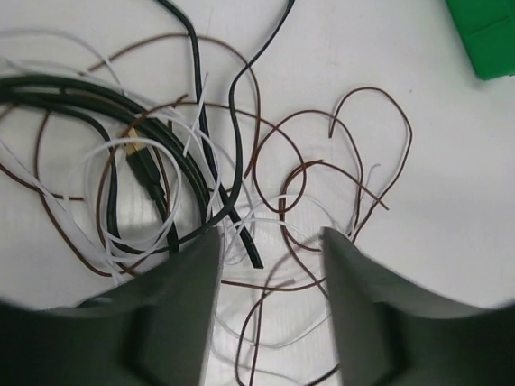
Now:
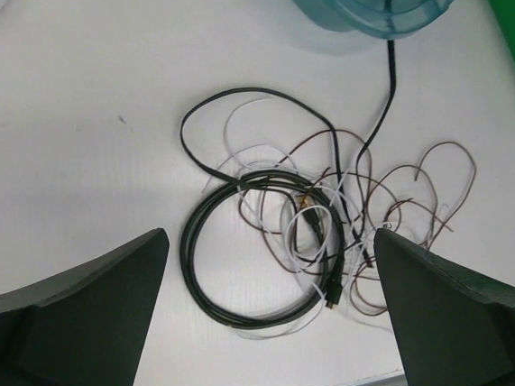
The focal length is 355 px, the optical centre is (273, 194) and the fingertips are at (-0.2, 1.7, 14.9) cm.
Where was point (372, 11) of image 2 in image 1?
out of view
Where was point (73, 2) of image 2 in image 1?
out of view
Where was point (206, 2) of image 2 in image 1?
out of view
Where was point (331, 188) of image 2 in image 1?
[185, 124]
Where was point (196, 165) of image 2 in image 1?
out of view
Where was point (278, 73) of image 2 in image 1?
out of view
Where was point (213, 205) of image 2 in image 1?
out of view
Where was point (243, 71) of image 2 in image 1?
out of view
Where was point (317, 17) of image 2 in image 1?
out of view
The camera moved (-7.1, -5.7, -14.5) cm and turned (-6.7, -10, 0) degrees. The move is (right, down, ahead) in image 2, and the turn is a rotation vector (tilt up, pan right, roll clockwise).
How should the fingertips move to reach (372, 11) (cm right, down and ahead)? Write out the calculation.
Match in image 1: out of view, so can't triangulate
Depth ~ 26.6 cm
Right of the camera ~ 7.5 cm
Down from the camera ~ -13.9 cm
From the fingertips = (right, down, depth) - fingertips = (7.5, -13.9, 26.6) - (-0.2, 1.7, 14.9) = (7.7, -15.6, 11.7) cm
Between the fingers? no
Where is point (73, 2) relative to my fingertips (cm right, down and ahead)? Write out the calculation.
Match in image 1: out of view, so can't triangulate
Depth ~ 27.5 cm
Right of the camera ~ -15.7 cm
Down from the camera ~ -15.1 cm
From the fingertips = (right, down, depth) - fingertips = (-15.7, -15.1, 27.5) - (-0.2, 1.7, 14.9) = (-15.5, -16.8, 12.6) cm
Between the fingers? no
